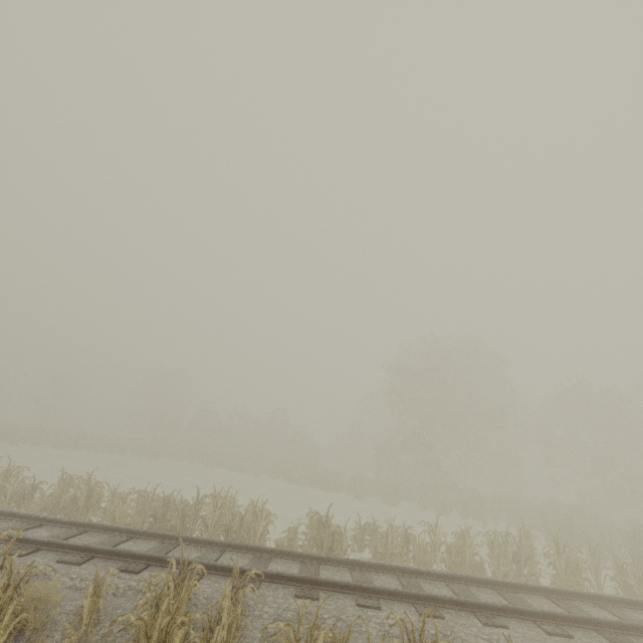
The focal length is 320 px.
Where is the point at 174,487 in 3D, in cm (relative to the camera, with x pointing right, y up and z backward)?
(-1051, -1187, -2295)

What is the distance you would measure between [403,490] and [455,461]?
776cm

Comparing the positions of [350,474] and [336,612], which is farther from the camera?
[350,474]

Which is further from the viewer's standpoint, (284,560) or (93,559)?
(284,560)

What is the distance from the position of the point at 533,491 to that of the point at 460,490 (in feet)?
80.5

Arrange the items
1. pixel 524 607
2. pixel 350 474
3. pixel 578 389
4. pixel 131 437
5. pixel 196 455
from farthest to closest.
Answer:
pixel 131 437 → pixel 350 474 → pixel 196 455 → pixel 578 389 → pixel 524 607

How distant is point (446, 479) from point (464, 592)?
19.5 metres

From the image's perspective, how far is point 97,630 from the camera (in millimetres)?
5051

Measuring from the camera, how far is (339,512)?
20375 millimetres

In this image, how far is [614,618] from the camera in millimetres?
7297

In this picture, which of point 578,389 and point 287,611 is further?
point 578,389

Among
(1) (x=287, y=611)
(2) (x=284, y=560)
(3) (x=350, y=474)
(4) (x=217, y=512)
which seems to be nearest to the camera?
(1) (x=287, y=611)

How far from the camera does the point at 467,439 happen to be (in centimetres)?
2838

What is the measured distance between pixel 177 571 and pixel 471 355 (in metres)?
30.0

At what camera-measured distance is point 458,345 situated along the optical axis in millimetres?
34094

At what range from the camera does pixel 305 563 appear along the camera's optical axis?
26.5ft

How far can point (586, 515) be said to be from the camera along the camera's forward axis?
68.7 ft

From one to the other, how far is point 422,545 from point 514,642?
5.52 meters

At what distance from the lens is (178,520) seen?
34.9ft

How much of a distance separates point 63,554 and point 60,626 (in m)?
2.47
